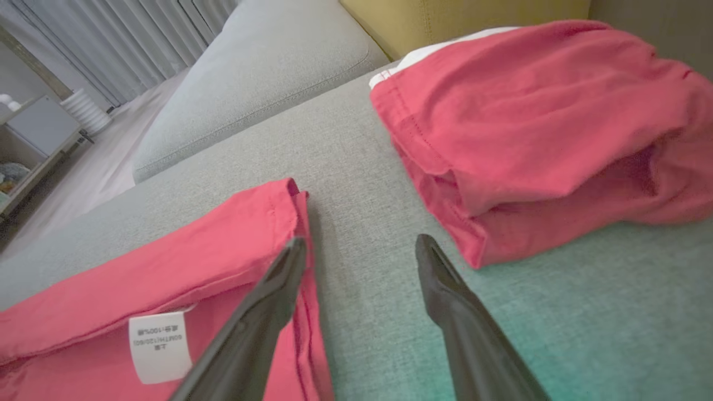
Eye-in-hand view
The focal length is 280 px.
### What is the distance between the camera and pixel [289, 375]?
Approx. 4.4 in

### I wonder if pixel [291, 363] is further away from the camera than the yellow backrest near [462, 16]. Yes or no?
No

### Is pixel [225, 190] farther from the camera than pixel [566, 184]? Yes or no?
Yes

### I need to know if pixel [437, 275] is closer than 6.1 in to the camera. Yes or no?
Yes

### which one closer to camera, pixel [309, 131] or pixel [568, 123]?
Pixel [568, 123]

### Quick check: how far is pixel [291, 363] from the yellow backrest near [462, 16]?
Approx. 19.7 in

